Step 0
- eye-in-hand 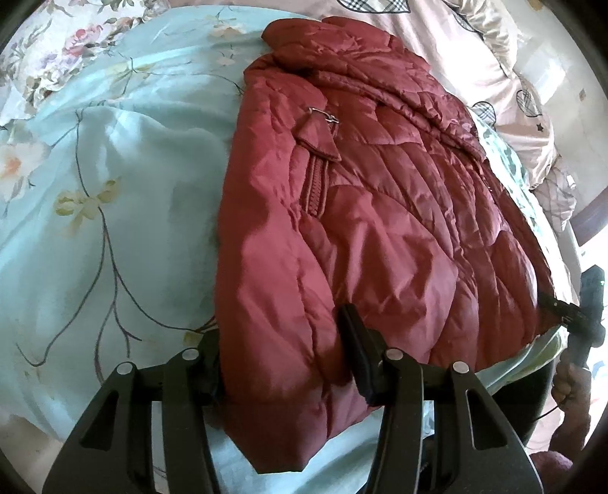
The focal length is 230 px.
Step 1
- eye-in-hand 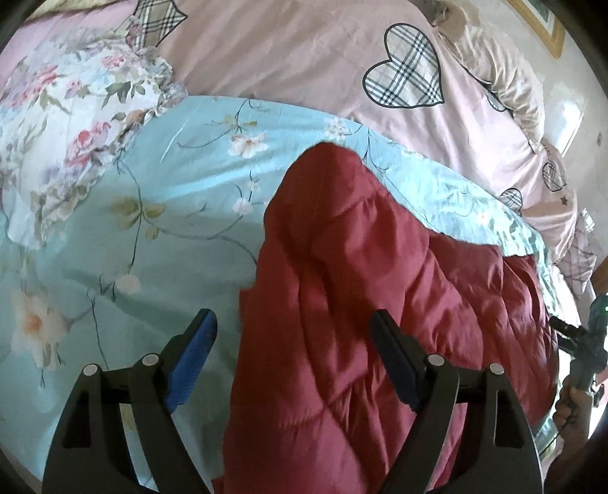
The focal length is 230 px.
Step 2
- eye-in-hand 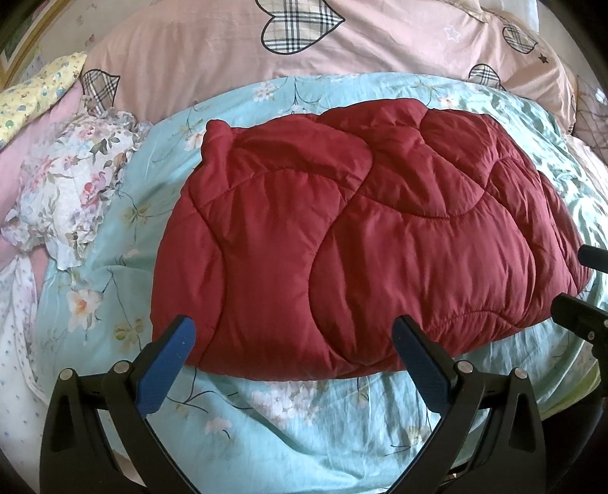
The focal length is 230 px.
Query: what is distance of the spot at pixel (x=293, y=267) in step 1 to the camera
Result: about 13.6cm
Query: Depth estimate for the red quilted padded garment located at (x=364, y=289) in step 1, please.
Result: about 12.3cm
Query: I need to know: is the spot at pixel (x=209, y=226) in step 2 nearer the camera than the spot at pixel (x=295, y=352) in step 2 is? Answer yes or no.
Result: no
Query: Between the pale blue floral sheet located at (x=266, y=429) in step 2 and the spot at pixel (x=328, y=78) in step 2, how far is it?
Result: about 64.0cm
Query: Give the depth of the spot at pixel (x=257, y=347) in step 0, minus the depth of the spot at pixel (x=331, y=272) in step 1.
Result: -5.8cm
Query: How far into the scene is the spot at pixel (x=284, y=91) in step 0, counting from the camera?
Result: about 18.8cm
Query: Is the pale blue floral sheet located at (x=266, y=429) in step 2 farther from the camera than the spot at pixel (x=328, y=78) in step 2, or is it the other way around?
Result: the spot at pixel (x=328, y=78) in step 2
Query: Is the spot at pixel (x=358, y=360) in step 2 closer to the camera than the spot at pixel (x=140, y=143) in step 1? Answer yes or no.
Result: yes
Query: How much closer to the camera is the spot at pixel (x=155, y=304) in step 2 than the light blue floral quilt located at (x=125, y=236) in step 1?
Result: 5.5cm
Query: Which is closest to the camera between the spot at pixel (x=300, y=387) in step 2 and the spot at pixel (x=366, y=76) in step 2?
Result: the spot at pixel (x=300, y=387) in step 2
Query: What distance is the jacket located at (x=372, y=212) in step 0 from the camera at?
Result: about 15.6cm
